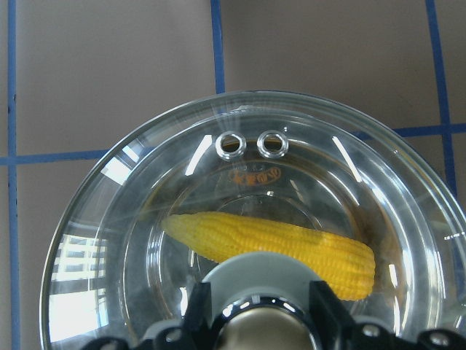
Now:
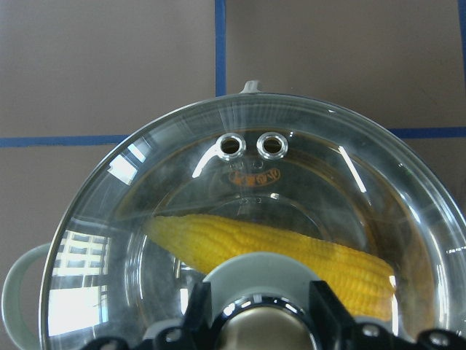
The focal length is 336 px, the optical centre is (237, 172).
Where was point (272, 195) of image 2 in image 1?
[272, 194]
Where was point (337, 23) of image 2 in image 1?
[321, 41]
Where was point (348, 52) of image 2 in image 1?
[332, 66]
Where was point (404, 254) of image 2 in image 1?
[381, 239]
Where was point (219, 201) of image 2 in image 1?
[224, 202]
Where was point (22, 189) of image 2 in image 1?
[50, 199]
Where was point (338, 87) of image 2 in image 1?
[324, 97]
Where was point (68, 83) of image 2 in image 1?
[86, 104]
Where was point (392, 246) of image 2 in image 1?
[372, 233]
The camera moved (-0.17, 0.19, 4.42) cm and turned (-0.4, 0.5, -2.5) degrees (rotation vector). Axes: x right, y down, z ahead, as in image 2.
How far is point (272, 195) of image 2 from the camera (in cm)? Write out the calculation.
In image 1: (272, 194)
Lens distortion: small
With the camera's turn undone = (272, 194) rotated by (0.4, -0.5, 2.5) degrees = (268, 193)
Parallax in x = 268 - 272 = -4 px, too small to triangulate
Depth by eye ≈ 26.7 cm
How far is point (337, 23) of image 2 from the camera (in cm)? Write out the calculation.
In image 1: (321, 41)
Lens distortion: small
With the camera's turn undone = (321, 41) rotated by (0.4, -0.5, 2.5) degrees = (324, 42)
Parallax in y = 42 - 23 = 19 px
Pixels from centre = 42 - 172 = -130 px
Depth = (focal length * move down - pixels from centre * move ahead) / parallax = (336 * 0.19 - (-130) * 4.42) / 19 = (63.84 - (-574.6)) / 19 = 638.44 / 19 = 33.6 cm
